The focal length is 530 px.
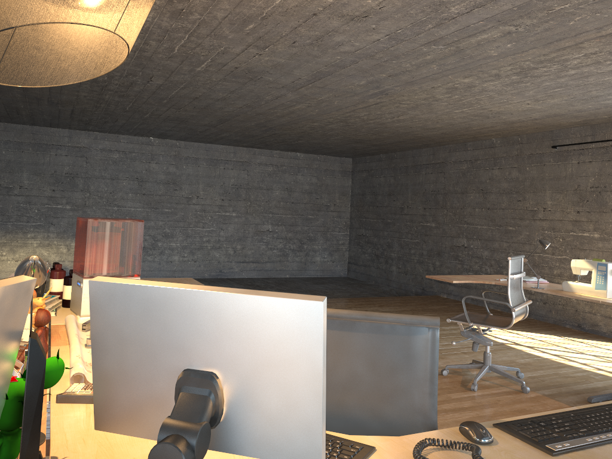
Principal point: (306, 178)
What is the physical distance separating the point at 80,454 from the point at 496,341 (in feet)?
17.3

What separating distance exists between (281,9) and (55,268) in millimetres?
2013

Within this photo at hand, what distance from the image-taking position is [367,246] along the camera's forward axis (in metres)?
10.8

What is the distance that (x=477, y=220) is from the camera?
319 inches

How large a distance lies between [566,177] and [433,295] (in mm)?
3066

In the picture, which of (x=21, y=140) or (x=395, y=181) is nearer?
(x=21, y=140)

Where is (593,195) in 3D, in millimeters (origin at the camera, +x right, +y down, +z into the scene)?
(3486, 205, 6403)

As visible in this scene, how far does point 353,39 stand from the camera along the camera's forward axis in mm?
3756

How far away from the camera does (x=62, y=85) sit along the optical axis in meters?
1.64

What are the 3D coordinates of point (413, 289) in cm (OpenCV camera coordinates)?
(191, 198, 939)

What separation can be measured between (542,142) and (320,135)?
10.7 ft

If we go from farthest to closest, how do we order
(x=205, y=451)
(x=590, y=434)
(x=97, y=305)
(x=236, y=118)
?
(x=236, y=118), (x=590, y=434), (x=97, y=305), (x=205, y=451)

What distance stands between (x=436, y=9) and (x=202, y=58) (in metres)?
2.08

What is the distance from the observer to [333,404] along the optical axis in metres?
1.42

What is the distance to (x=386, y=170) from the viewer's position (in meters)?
10.4

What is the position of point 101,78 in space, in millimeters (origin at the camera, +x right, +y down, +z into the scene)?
(-2050, -1001, 5300)

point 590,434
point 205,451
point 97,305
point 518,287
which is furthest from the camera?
point 518,287

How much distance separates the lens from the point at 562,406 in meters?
3.72

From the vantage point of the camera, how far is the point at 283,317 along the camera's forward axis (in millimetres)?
930

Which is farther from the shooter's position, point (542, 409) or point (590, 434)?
point (542, 409)

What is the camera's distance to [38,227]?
29.3 ft

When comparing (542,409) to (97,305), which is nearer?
(97,305)

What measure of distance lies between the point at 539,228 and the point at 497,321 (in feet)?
10.8
